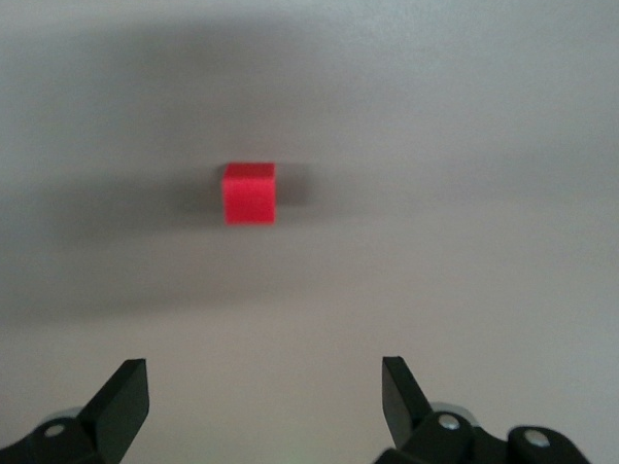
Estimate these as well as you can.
Laterally, the small red plastic cube lies away from the gripper tips by 16 millimeters to the left.
The remaining forward travel before the fingers are even with the small red plastic cube is 114 millimeters.
